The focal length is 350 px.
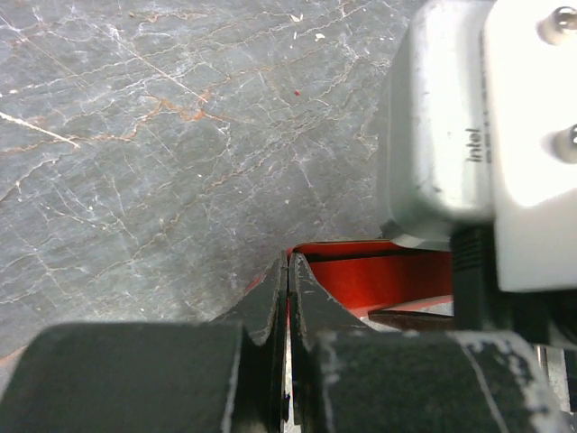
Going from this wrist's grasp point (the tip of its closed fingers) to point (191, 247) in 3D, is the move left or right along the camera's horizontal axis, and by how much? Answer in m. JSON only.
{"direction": "left", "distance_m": 0.063}

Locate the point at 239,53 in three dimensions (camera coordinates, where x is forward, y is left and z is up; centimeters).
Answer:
(27.4, 4.3, 12.7)

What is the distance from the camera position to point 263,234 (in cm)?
24.3

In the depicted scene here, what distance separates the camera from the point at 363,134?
0.29 metres

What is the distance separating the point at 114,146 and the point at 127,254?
0.234 feet

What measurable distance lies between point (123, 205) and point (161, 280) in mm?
53

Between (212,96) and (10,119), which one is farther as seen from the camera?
(212,96)

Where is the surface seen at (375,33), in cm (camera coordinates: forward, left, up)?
(32.6, -7.6, 17.0)

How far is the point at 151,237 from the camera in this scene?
0.720 ft

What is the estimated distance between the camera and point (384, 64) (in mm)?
319

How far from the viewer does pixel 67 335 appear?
0.109 ft

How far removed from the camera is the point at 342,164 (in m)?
0.28

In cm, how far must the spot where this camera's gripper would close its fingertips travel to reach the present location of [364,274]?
4.3

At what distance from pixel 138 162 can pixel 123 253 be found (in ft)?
0.19

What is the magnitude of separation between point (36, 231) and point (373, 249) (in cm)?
19.0

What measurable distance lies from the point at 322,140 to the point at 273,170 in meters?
0.05

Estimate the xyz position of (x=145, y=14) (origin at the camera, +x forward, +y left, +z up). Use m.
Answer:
(0.257, 0.109, 0.148)

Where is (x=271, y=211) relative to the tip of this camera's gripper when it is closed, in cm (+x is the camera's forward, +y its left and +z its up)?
(10.0, 1.3, 2.4)

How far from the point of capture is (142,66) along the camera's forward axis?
0.808ft

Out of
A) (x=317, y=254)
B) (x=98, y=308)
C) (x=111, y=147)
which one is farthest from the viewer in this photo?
(x=111, y=147)

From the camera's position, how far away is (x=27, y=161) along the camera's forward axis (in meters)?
0.21

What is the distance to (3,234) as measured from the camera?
195mm

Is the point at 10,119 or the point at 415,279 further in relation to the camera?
the point at 10,119

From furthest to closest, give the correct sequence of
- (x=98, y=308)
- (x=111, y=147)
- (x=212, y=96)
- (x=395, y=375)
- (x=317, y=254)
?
(x=212, y=96) > (x=111, y=147) > (x=98, y=308) > (x=317, y=254) > (x=395, y=375)

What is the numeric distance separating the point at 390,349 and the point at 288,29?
31.3 cm

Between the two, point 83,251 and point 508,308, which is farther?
point 83,251

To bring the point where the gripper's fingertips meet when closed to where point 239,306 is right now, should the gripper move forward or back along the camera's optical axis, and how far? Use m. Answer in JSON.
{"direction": "back", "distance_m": 0.058}
